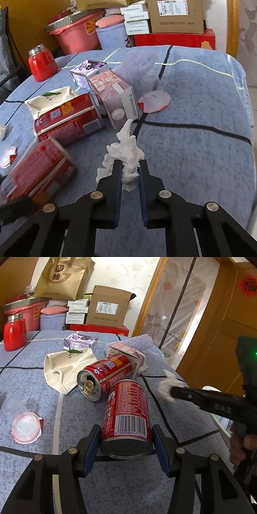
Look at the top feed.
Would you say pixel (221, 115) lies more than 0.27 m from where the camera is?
nope
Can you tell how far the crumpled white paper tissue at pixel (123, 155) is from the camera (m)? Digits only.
0.115
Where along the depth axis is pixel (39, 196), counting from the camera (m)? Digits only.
0.123
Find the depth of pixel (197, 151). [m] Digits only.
0.148
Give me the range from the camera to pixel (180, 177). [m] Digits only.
0.136
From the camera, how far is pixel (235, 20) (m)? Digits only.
0.492
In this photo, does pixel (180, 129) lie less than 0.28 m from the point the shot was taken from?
yep
